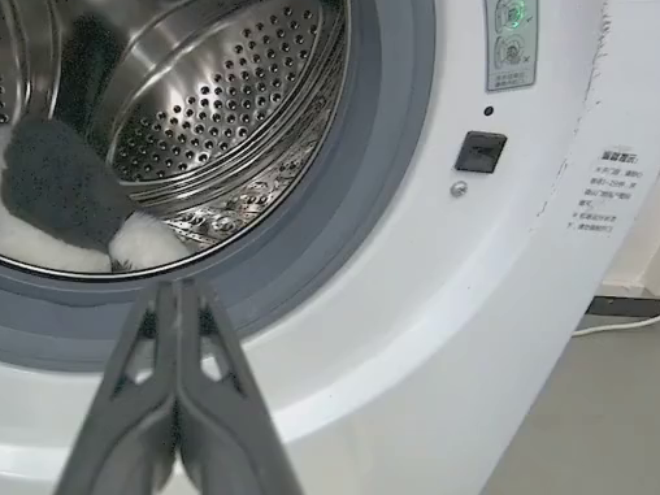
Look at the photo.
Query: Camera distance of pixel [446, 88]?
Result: Roughly 13.4 in.
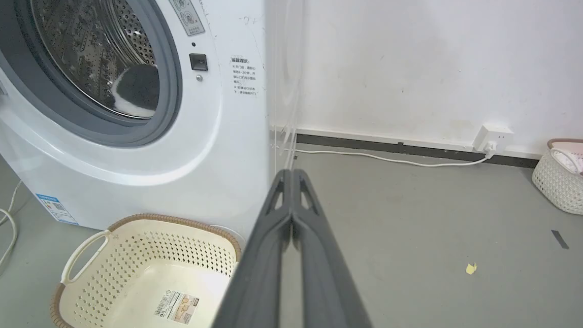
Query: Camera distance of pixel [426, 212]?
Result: Roughly 29.9 in.
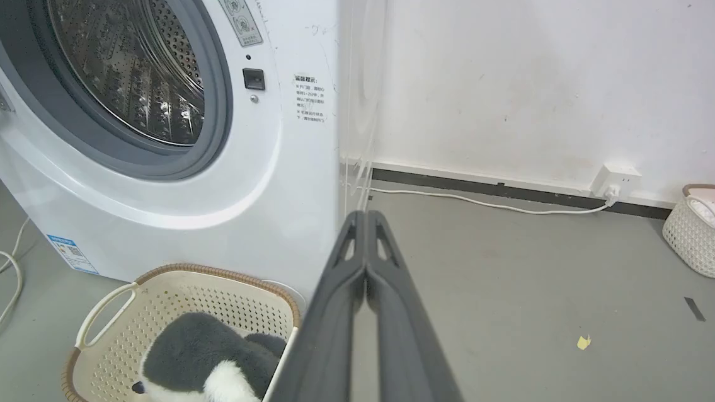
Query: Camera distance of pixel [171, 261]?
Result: Roughly 21.7 in.
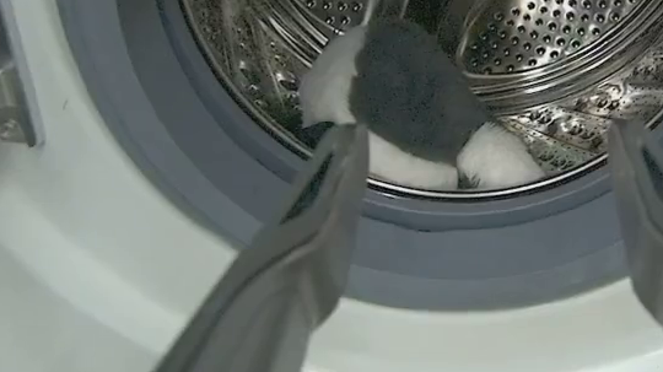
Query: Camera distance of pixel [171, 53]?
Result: Roughly 13.5 in.
